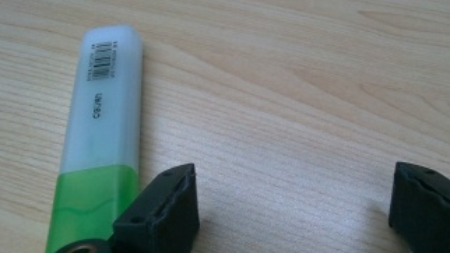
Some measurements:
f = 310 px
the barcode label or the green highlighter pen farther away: The barcode label
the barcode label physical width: 11 millimetres
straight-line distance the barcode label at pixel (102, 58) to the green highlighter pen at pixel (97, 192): 63 millimetres
